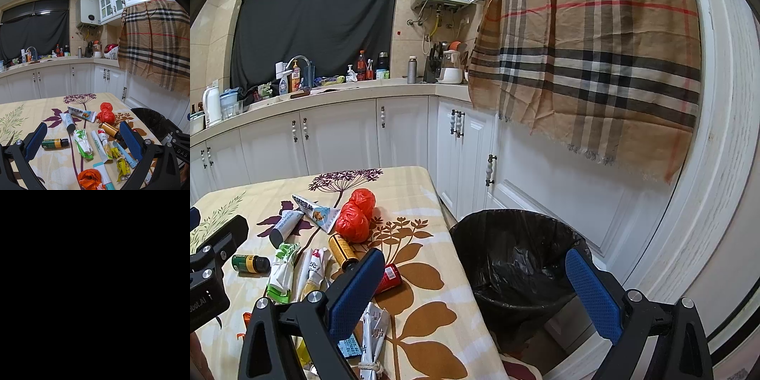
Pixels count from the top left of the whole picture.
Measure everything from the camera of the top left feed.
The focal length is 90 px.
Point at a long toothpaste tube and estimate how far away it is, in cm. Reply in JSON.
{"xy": [82, 114], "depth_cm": 29.7}
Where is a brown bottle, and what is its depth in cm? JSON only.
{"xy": [111, 129], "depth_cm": 22.8}
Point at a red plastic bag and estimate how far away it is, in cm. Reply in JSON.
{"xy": [106, 115], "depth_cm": 25.6}
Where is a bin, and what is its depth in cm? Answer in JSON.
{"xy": [149, 121], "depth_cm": 45.0}
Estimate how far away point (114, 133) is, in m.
0.217
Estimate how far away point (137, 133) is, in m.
0.079
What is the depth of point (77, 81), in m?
1.215
